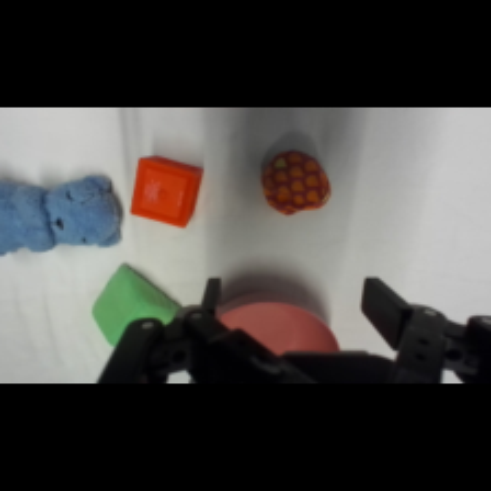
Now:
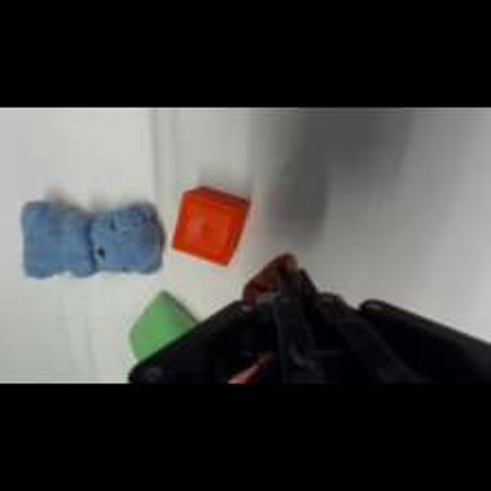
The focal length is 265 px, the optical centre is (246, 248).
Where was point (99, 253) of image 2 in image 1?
[57, 223]
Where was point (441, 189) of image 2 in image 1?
[363, 152]
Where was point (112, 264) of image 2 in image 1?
[71, 234]
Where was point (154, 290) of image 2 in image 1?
[115, 263]
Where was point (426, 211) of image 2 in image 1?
[353, 172]
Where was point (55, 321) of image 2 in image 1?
[11, 305]
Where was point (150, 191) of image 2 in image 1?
[104, 163]
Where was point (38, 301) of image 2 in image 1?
out of view
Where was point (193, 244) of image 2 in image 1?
[152, 208]
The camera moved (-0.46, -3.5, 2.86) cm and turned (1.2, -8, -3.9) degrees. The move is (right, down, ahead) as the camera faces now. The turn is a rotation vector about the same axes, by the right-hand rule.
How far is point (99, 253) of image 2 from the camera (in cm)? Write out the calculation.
In image 1: (57, 223)
Lens distortion: small
Corrected for the turn = (57, 223) rotated by (-1.2, 8, 3.9) degrees = (110, 220)
Disparity in y = 220 - 253 = -33 px
Pixels from centre = 220 - 248 = -28 px
Depth = (focal length * move down - pixels from centre * move ahead) / disparity = (265 * (-3.5) - (-28) * 2.86) / (-33) = (-927.5 - (-80.08)) / (-33) = -847.42 / (-33) = 25.7 cm
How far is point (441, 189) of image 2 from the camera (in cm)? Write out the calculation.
In image 1: (363, 152)
Lens distortion: small
Corrected for the turn = (363, 152) rotated by (-1.2, 8, 3.9) degrees = (416, 161)
Disparity in y = 161 - 189 = -28 px
Pixels from centre = 161 - 248 = -87 px
Depth = (focal length * move down - pixels from centre * move ahead) / disparity = (265 * (-3.5) - (-87) * 2.86) / (-28) = (-927.5 - (-248.82)) / (-28) = -678.68 / (-28) = 24.2 cm
